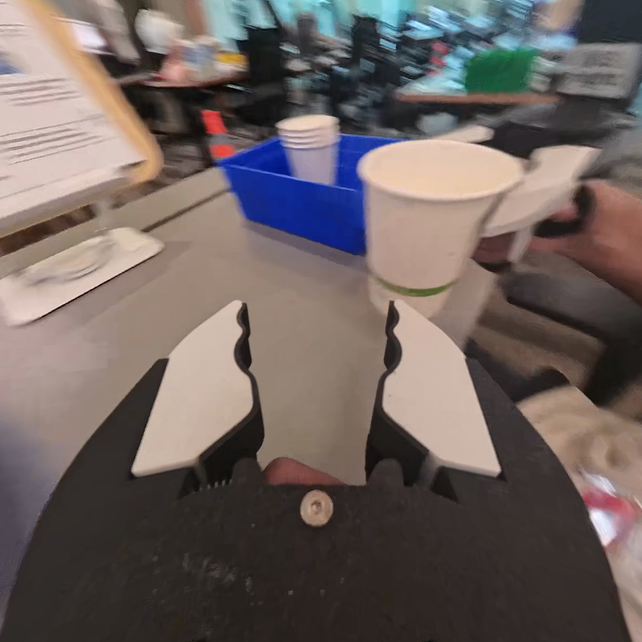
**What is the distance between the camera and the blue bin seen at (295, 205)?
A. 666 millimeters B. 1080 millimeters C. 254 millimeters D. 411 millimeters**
D

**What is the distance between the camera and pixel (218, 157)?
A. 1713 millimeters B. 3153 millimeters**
A

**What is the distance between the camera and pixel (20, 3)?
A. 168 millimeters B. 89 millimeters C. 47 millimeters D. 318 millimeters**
D

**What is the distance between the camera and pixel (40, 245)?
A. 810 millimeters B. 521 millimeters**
B

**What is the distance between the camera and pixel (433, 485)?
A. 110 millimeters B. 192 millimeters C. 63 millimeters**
C

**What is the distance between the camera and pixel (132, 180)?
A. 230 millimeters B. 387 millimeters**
B

